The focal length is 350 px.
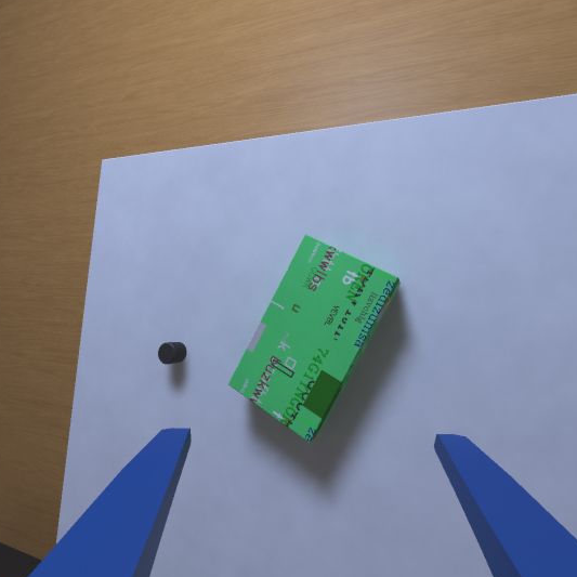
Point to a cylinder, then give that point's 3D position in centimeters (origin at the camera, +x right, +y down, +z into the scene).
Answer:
(172,352), at (-12.4, 6.8, 37.4)

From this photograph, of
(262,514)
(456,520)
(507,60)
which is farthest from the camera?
(507,60)

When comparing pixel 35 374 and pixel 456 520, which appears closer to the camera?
pixel 456 520

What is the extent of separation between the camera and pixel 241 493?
1.157 ft

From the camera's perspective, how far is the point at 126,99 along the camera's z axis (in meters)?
1.441

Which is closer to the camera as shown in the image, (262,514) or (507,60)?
(262,514)

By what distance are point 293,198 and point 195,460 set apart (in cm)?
29.9

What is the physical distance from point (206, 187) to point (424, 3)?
110.9 centimetres

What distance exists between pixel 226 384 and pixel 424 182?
283mm

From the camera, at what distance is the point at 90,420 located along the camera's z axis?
1.409 feet

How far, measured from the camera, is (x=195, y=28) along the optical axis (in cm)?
135.7

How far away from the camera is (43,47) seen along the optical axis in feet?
5.477

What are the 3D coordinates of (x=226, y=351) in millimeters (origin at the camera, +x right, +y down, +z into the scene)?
(-67, 67, 377)

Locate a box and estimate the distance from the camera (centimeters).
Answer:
(313, 336), 30.6 centimeters

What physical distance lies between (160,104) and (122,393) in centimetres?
131.6

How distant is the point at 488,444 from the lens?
28.6cm

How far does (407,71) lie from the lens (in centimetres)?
105.1

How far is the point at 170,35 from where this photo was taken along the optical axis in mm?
1397

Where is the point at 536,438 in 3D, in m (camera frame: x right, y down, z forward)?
(0.195, 0.118, 0.276)
